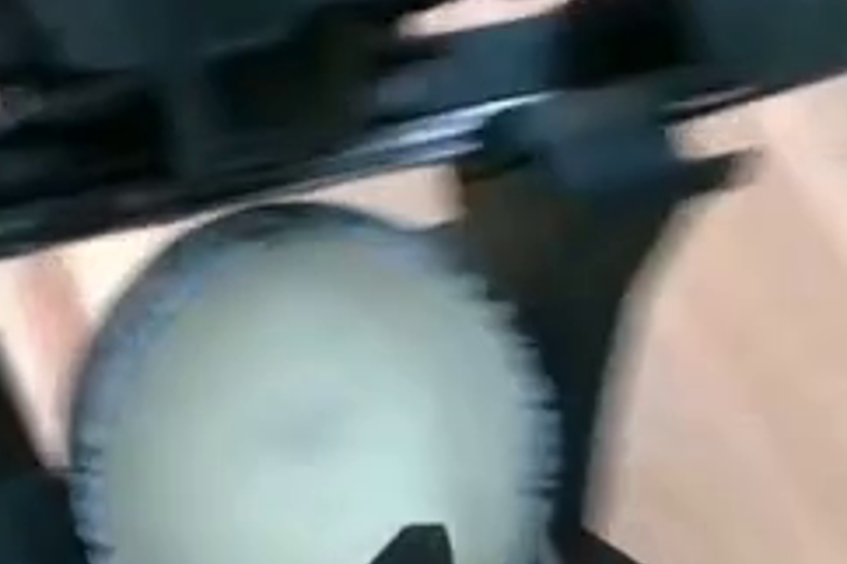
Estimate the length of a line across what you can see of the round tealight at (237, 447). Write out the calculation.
True size ≈ 6.3 cm
Endpoints: (73, 489), (538, 371)
Apparent size = √((538 − 73)² + (489 − 371)²) = 480 px
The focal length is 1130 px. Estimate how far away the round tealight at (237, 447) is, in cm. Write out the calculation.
Depth = focal length × true size / apparent size = 1130 × 6.3 / 480 = 14.8 cm
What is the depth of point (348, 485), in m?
0.147
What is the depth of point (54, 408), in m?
0.419
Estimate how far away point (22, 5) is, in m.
0.122
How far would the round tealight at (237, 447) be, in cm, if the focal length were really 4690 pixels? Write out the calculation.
Depth = focal length × true size / apparent size = 4690 × 6.3 / 480 = 61.6 cm
